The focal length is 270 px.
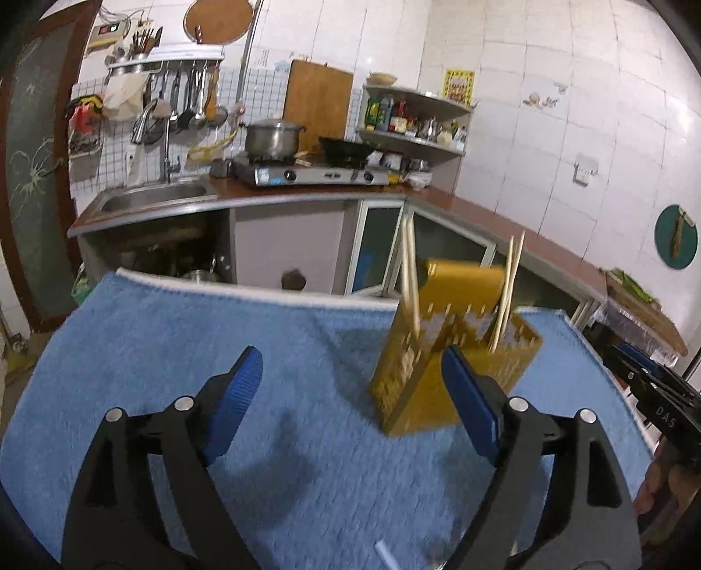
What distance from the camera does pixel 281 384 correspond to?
11.47 inches

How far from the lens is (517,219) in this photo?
4.719ft

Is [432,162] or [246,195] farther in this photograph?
[432,162]

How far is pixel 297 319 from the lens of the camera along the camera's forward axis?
1.307 feet

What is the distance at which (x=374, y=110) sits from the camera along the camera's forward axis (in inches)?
61.33

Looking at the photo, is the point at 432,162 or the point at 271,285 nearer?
the point at 271,285

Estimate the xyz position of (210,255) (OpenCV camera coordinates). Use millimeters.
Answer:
(-704, -120, 1233)

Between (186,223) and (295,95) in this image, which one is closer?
(186,223)

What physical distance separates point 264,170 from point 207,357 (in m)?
0.834

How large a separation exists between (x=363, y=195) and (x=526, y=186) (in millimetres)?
1042

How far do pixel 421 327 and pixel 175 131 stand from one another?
4.429 ft

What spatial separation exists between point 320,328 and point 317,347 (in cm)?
4.1

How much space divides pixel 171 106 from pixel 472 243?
5.191ft

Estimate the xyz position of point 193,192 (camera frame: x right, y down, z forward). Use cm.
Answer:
(-61.4, -34.1, 89.7)

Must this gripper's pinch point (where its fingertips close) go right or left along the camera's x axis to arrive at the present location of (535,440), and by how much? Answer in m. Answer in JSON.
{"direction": "right", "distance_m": 0.052}

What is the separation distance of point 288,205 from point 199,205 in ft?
1.264

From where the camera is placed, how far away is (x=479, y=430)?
0.225 ft

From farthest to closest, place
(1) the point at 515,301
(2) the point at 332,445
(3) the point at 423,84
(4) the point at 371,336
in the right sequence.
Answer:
(3) the point at 423,84
(1) the point at 515,301
(4) the point at 371,336
(2) the point at 332,445

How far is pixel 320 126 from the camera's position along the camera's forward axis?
4.772 feet

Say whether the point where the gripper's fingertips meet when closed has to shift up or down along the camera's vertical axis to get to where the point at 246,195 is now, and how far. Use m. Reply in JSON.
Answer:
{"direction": "up", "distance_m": 0.341}

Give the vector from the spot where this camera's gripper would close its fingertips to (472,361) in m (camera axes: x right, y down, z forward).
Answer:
(0.102, 0.034, 0.073)

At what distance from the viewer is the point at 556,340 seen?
450 millimetres

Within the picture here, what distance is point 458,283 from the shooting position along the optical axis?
0.839 ft

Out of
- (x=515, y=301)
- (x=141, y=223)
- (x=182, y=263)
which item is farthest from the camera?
(x=182, y=263)

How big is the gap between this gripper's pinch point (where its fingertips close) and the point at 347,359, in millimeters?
228

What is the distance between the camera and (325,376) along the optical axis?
1.032 ft

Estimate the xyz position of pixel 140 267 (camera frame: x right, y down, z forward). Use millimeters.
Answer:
(-1069, -64, 1081)
